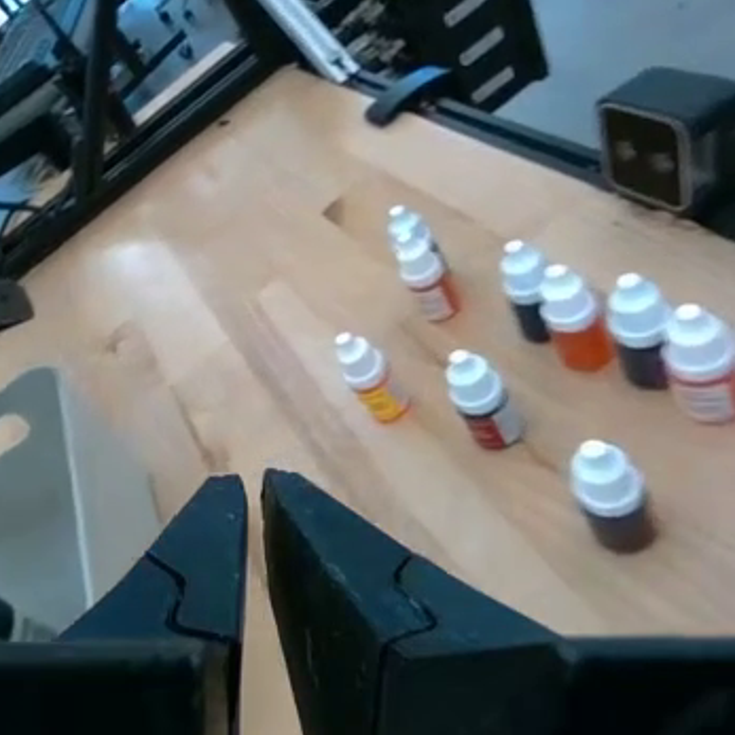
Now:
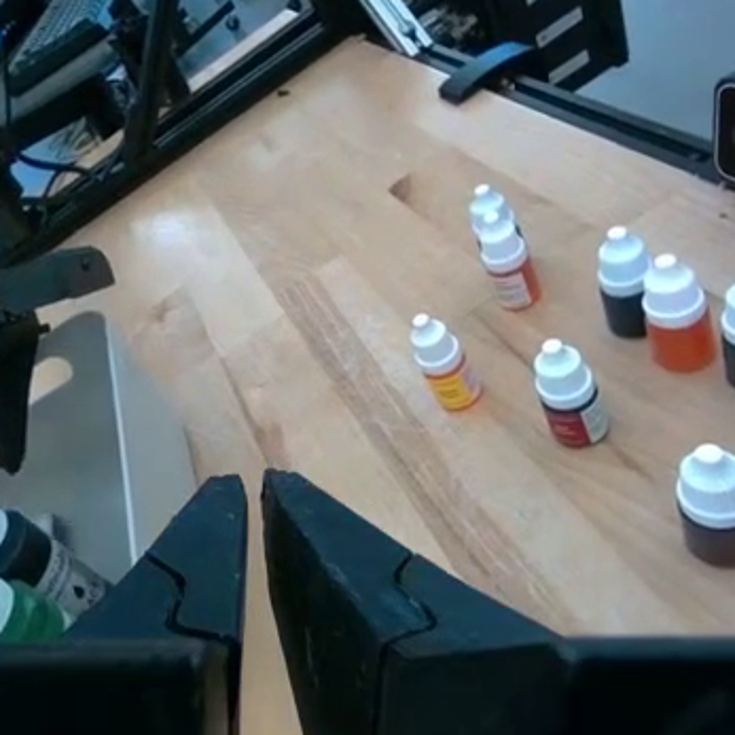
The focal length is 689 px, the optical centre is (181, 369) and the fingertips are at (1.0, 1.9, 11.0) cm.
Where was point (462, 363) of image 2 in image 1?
[387, 376]
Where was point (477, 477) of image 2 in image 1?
[408, 485]
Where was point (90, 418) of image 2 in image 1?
[44, 472]
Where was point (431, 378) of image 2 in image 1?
[359, 392]
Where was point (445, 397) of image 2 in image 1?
[376, 409]
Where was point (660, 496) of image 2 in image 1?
[569, 491]
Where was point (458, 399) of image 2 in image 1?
[387, 411]
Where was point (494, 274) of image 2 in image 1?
[415, 289]
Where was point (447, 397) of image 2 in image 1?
[377, 409]
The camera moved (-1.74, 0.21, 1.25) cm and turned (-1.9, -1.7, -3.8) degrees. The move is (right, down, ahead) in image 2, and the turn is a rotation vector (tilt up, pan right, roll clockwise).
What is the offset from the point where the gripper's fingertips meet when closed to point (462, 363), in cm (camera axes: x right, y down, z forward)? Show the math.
In image 1: (387, 376)
Lens distortion: small
Corrected for the turn = (387, 376) rotated by (1.9, 1.7, 3.8) degrees = (409, 368)
Parallax in x = 409 - 462 = -53 px
Pixels from centre = 409 - 181 = 228 px
Depth = (focal length * move right - pixels from centre * move ahead) / parallax = (689 * (-1.74) - 228 * 1.25) / (-53) = (-1198.86 - 285) / (-53) = -1483.86 / (-53) = 28.0 cm
Right of the camera = (x - centre x) * depth / focal length = (462 - 181) * 28.0 / 689 = 11.4 cm
Down from the camera = (y - centre y) * depth / focal length = (363 - 369) * 28.0 / 689 = -0.2 cm
From the fingertips = (right, down, depth) - fingertips = (11.4, -0.2, 28.0) - (1.0, 1.9, 11.0) = (10.4, -2.1, 17.0) cm
Would the fingertips close on that exact spot? no
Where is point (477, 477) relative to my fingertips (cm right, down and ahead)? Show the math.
In image 1: (408, 485)
Lens distortion: small
Corrected for the turn = (408, 485) rotated by (1.9, 1.7, 3.8) degrees = (422, 478)
Parallax in x = 422 - 477 = -55 px
Pixels from centre = 422 - 181 = 241 px
Depth = (focal length * move right - pixels from centre * move ahead) / parallax = (689 * (-1.74) - 241 * 1.25) / (-55) = (-1198.86 - 301.25) / (-55) = -1500.11 / (-55) = 27.3 cm
Right of the camera = (x - centre x) * depth / focal length = (477 - 181) * 27.3 / 689 = 11.7 cm
Down from the camera = (y - centre y) * depth / focal length = (477 - 369) * 27.3 / 689 = 4.3 cm
From the fingertips = (right, down, depth) - fingertips = (11.7, 4.3, 27.3) - (1.0, 1.9, 11.0) = (10.7, 2.4, 16.3) cm
Would the fingertips close on that exact spot? no
